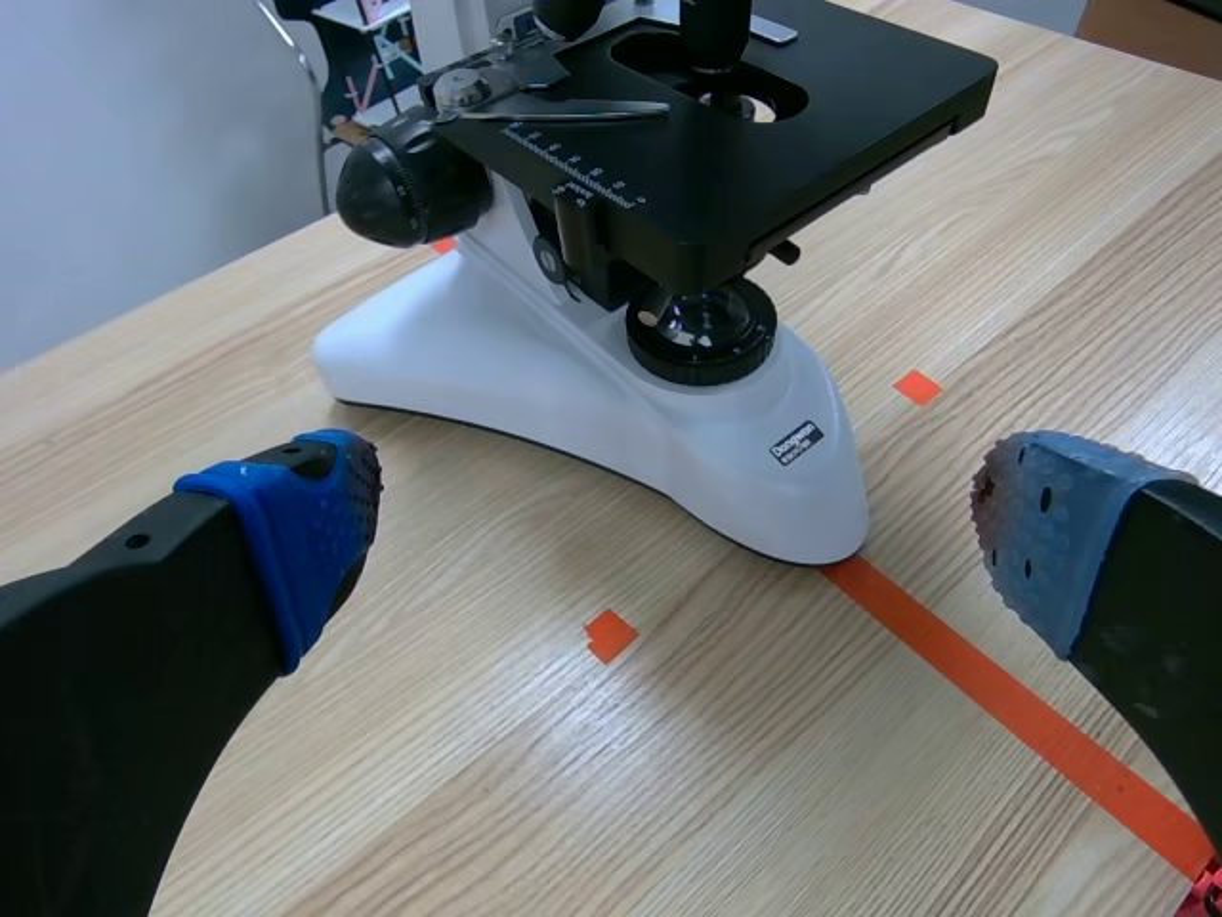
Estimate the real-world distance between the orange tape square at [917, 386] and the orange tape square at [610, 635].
8.5 inches

